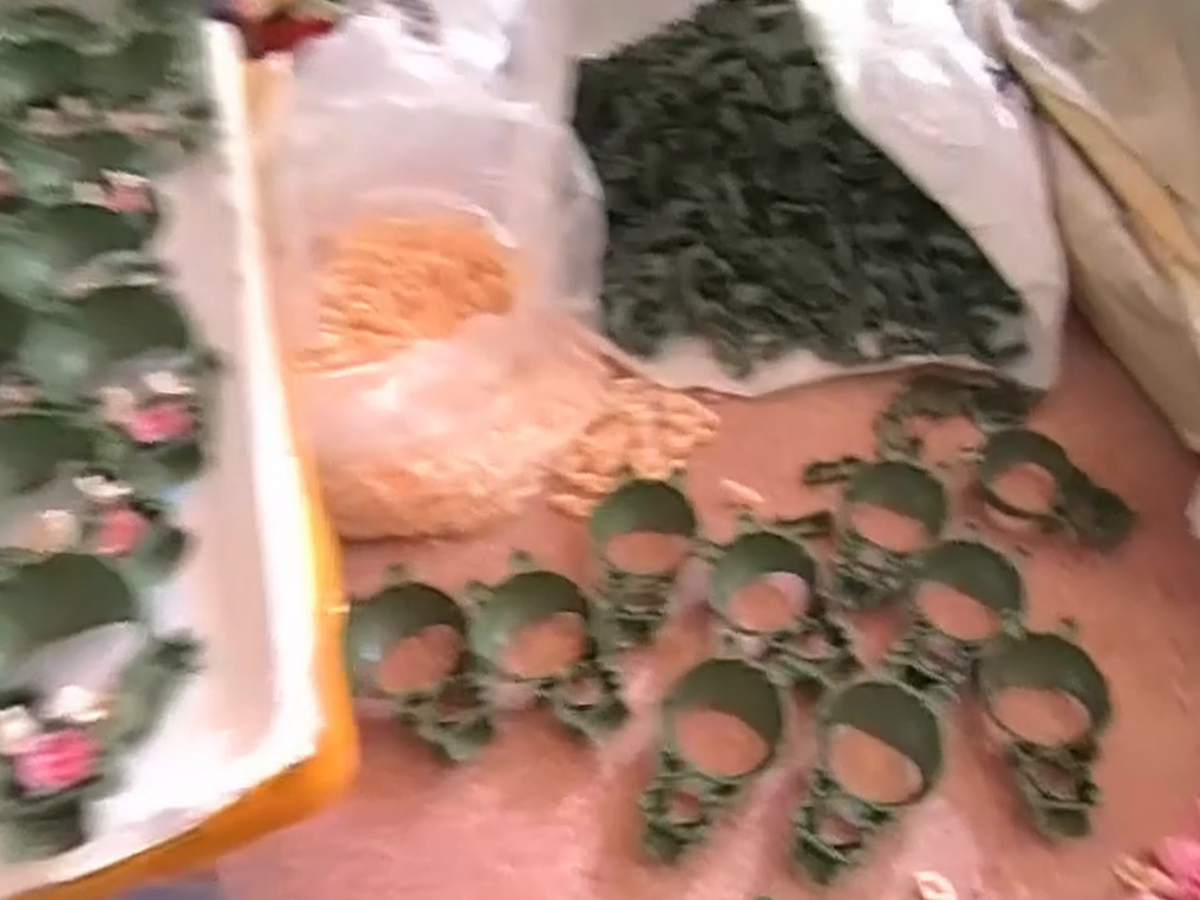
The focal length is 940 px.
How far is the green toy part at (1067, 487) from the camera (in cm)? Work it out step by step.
Opposite edges: (974, 460), (1134, 516)
Real size ≈ 9.8 cm
Apparent size = √((1134 − 974)² + (516 − 460)²) = 170 px
Distance from the camera = focal length × real size ÷ apparent size = 940 × 9.8 ÷ 170 = 54.2 cm
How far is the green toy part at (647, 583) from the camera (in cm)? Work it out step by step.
Opposite edges: (631, 479), (648, 643)
Real size ≈ 8.7 cm
Apparent size = √((648 − 631)² + (643 − 479)²) = 165 px
Distance from the camera = focal length × real size ÷ apparent size = 940 × 8.7 ÷ 165 = 49.6 cm
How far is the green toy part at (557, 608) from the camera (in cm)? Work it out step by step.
Opposite edges: (467, 587), (622, 724)
Real size ≈ 10.1 cm
Apparent size = √((622 − 467)² + (724 − 587)²) = 207 px
Distance from the camera = focal length × real size ÷ apparent size = 940 × 10.1 ÷ 207 = 45.9 cm
